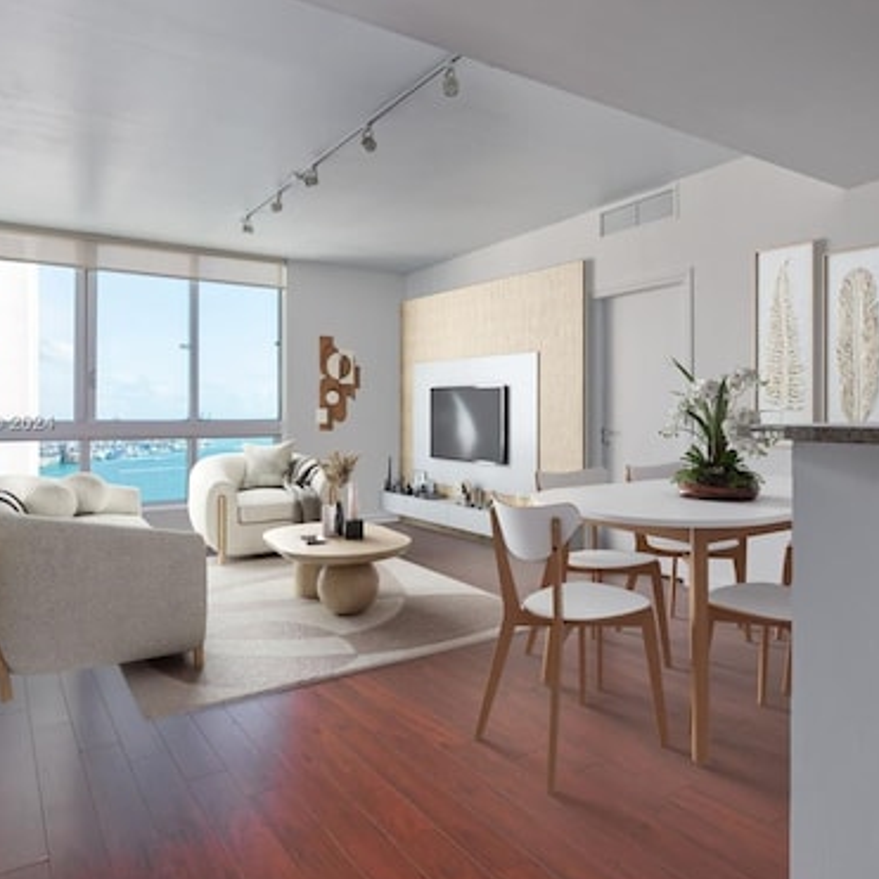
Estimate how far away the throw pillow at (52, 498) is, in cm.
433.6
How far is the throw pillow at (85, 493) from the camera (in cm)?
499.6
